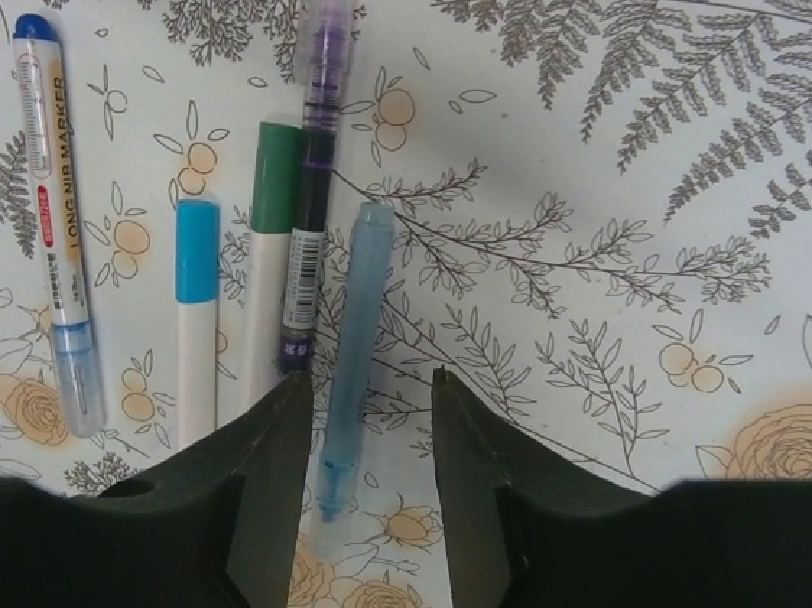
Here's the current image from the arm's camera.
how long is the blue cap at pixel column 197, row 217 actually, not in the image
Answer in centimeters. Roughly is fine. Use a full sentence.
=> Measured end to end, the blue cap at pixel column 197, row 217 is approximately 3cm.
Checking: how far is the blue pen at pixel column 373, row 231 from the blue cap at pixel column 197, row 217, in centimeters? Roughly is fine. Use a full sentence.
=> Taking depth into account, the blue pen at pixel column 373, row 231 and the blue cap at pixel column 197, row 217 are 5cm apart.
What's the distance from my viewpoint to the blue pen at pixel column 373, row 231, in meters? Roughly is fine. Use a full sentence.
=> Measured from the camera, the blue pen at pixel column 373, row 231 is 0.16m away.
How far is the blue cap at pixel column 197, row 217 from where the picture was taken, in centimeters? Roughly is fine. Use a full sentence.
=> The z-distance from the camera to the blue cap at pixel column 197, row 217 is 17cm.
